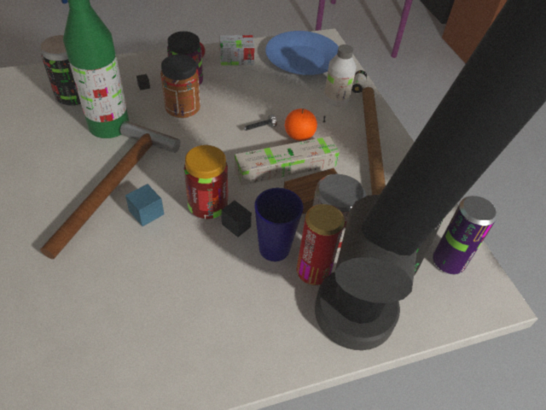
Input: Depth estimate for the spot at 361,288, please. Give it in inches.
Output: Looks like 23.7in.
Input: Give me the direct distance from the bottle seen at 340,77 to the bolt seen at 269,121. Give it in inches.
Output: The distance is about 6.5in.
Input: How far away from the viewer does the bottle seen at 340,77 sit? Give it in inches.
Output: Approximately 39.0in.
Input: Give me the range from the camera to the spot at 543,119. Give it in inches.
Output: I'd estimate 86.0in.
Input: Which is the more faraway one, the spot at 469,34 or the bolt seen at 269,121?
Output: I think the spot at 469,34.
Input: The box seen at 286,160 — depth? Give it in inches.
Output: Around 34.8in.
